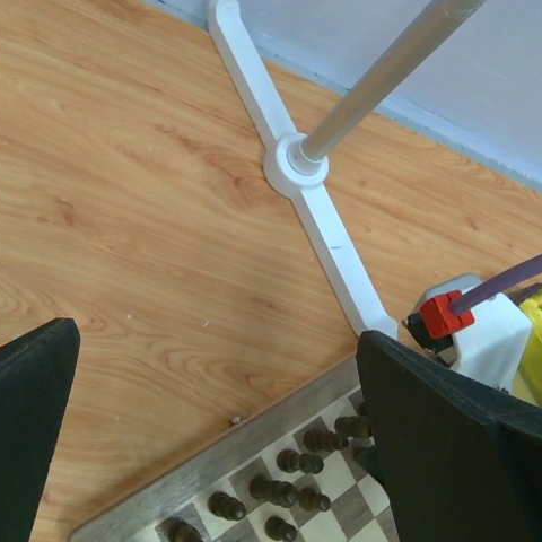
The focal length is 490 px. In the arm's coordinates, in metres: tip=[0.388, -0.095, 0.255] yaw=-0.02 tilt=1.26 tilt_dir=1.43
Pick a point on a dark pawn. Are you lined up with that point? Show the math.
Dark pawn: at (227, 507)
Where the gripper would land if it went straight down: (103, 408)
Gap right in the image ≈ 0.087 m
Gap up in the image ≈ -0.065 m
Image right, in the arm's axes = (cos(yaw), sin(yaw)) = (cos(-0.02), sin(-0.02)) = (1.000, -0.020)
Image up, in the arm's axes = (-sin(yaw), cos(yaw)) = (0.020, 1.000)
Move = gap right × image right + gap up × image up = 0.087 × (1.000, -0.020) + (-0.065) × (0.020, 1.000) = (0.086, -0.067) m
Goal = tip + move = (0.388, -0.095) + (0.086, -0.067) = (0.474, -0.162) m
Length of the move = √(0.086² + (-0.067)²) = 0.109 m
Lined up (within 0.02 m)? 0.109 ≥ 0.02, so no
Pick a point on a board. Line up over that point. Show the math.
Board: at (143, 518)
Where the gripper would land if it went straight down: (103, 408)
Gap right in the image ≈ 0.031 m
Gap up in the image ≈ -0.072 m
Image right, in the arm's axes = (cos(yaw), sin(yaw)) = (cos(-0.02), sin(-0.02)) = (1.000, -0.020)
Image up, in the arm's axes = (-sin(yaw), cos(yaw)) = (0.020, 1.000)
Move = gap right × image right + gap up × image up = 0.031 × (1.000, -0.020) + (-0.072) × (0.020, 1.000) = (0.030, -0.073) m
Goal = tip + move = (0.388, -0.095) + (0.030, -0.073) = (0.418, -0.168) m
Length of the move = √(0.030² + (-0.073)²) = 0.079 m
Lined up to begin with (within 0.02 m)? 0.079 ≥ 0.02, so no
